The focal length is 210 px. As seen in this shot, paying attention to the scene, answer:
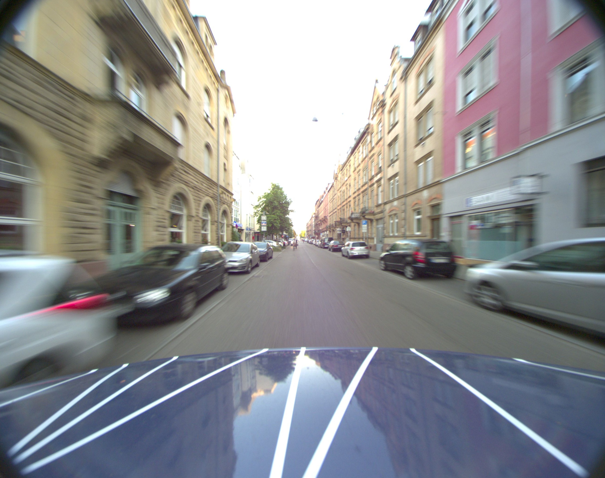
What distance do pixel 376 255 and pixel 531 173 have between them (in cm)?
1234

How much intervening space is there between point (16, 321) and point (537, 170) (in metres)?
12.9

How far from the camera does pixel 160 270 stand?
5.61m

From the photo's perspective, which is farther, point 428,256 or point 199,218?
point 199,218

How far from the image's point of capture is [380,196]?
2388 cm

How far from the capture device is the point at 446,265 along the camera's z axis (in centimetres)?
766

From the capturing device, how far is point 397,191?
19.6 m

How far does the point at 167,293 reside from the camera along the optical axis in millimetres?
3823

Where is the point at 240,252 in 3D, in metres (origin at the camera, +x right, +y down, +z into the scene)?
(-3.64, 0.65, 12.34)

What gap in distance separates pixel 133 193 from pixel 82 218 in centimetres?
241

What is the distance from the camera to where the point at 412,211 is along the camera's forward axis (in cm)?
1677

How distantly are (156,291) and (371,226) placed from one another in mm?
25437

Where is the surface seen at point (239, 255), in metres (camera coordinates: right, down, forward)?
(-3.01, 0.65, 9.97)

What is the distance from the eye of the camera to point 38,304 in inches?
72.9

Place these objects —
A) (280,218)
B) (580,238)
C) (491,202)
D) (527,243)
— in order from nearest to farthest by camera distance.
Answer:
(580,238)
(527,243)
(491,202)
(280,218)

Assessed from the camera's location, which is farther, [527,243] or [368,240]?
[368,240]

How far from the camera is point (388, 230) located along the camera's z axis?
68.6 feet

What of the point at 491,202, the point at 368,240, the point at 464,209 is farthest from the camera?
the point at 368,240

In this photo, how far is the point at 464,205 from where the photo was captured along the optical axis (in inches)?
450

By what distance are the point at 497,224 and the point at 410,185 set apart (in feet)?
27.4

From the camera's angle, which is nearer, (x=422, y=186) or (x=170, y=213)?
(x=170, y=213)

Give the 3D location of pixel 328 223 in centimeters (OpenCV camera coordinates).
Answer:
(742, -525, 6301)

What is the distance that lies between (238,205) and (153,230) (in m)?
27.8
